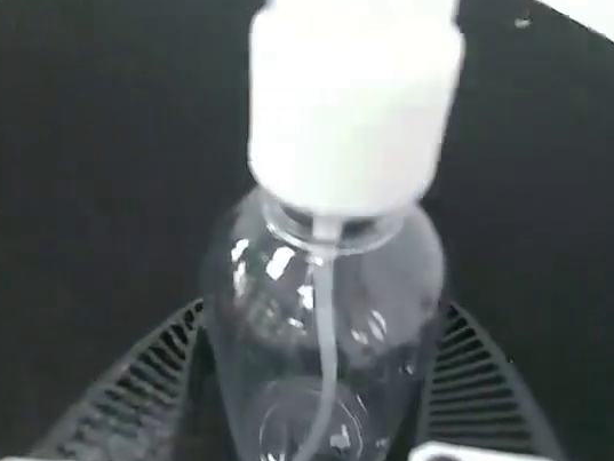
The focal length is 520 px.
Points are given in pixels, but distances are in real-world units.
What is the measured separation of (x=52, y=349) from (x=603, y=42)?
282mm

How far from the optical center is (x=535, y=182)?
0.679 feet

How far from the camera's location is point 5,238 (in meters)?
0.183

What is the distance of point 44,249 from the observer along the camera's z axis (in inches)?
7.11

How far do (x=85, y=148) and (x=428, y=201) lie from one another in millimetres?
139

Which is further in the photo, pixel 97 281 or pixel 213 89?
pixel 213 89

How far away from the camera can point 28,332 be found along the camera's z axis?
16.2 centimetres

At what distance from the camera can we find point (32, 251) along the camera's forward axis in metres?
0.180

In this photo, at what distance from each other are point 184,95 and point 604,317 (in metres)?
0.186

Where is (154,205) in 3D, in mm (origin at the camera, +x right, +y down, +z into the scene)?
(-57, -10, 194)

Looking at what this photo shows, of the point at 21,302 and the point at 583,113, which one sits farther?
the point at 583,113

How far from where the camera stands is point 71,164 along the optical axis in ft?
0.672

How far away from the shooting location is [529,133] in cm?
22.3

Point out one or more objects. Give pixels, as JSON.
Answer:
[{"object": "capped bottle", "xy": [323, 349]}]

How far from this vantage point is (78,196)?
195 millimetres

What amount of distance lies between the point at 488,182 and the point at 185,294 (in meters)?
0.123

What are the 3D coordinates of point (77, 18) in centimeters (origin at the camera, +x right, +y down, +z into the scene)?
(-11.7, -10.8, 26.1)

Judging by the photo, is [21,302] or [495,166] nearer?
[21,302]
